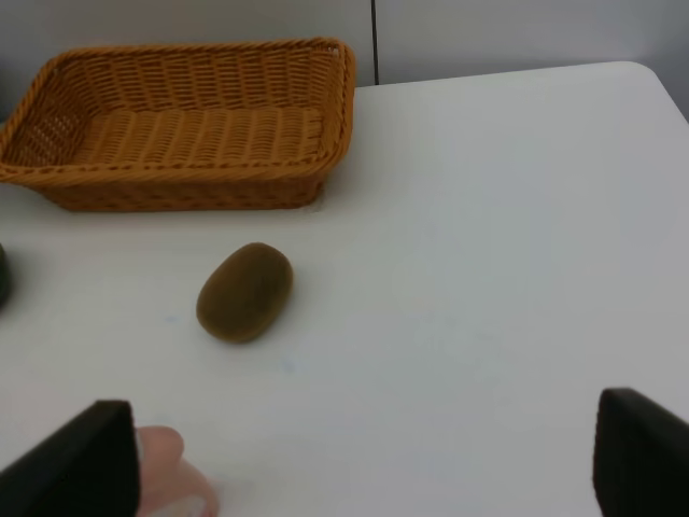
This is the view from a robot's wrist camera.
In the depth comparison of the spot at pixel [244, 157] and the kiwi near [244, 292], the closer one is the kiwi near [244, 292].
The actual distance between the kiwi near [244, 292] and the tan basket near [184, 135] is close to 0.257 m.
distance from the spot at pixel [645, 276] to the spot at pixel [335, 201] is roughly 0.247 m
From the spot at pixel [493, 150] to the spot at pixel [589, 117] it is 0.099 m.
